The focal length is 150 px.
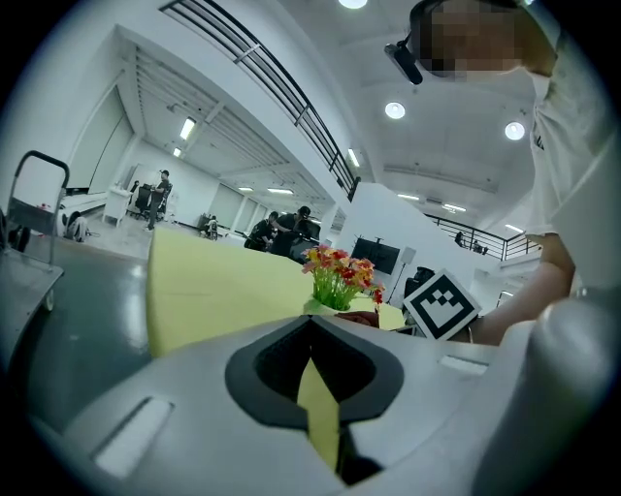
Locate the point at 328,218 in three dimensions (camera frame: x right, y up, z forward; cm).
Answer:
(52.6, 74.8, 415.8)

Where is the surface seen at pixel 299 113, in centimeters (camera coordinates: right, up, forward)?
(-21.6, 262.5, 235.7)

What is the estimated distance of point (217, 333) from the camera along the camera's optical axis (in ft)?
0.592

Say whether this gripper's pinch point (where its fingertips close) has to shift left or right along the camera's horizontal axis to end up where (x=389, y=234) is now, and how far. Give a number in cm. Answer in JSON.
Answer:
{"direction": "right", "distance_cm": 227.3}

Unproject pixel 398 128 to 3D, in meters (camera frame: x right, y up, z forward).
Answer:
(3.119, 4.120, 3.906)

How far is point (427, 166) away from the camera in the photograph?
481.7 centimetres

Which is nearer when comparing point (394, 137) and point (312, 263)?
point (312, 263)

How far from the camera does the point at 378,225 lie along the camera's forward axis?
4.115 meters

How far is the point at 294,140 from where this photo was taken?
2307mm

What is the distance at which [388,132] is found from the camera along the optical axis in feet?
13.989

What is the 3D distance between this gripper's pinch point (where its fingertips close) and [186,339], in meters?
0.184

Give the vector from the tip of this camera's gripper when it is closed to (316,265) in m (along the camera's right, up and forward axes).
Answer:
(0.005, 0.012, 0.169)

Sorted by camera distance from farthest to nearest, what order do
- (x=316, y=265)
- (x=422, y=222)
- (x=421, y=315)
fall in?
(x=422, y=222)
(x=316, y=265)
(x=421, y=315)

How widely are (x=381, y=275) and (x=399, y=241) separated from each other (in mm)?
1097

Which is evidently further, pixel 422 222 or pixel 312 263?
pixel 422 222

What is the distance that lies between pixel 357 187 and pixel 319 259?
203.32 inches

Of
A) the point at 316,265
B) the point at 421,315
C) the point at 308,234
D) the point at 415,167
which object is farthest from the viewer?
the point at 415,167

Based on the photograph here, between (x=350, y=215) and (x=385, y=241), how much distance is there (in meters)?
1.395

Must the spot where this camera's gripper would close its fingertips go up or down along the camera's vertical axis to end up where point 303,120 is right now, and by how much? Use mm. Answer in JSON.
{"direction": "up", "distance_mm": 2660}

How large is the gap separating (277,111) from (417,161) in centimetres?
608.6

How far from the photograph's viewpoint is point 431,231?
344.7 cm

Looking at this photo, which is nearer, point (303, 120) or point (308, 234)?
point (308, 234)

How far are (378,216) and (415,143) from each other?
3.483m

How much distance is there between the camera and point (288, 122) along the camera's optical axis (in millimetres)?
2055

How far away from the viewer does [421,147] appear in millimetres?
4147

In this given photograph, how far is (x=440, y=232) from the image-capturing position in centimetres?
334.4

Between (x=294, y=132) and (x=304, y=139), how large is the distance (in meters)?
0.271
